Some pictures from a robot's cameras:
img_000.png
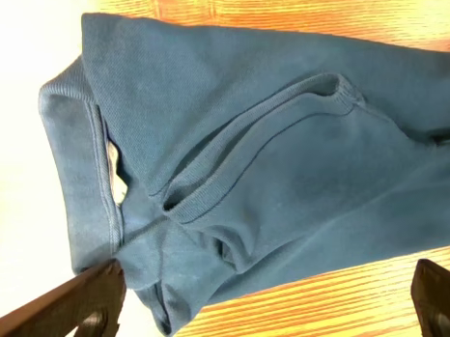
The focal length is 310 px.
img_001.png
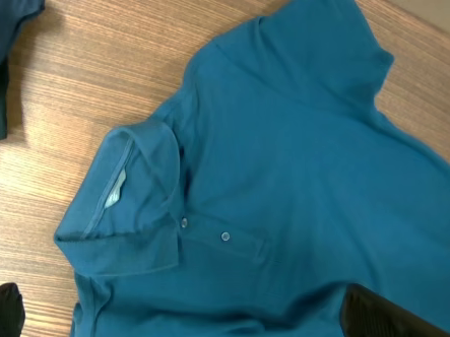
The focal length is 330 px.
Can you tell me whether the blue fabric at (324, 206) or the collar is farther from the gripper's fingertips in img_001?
the blue fabric
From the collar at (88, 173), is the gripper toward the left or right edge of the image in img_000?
right
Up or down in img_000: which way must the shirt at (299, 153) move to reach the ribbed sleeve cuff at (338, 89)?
up
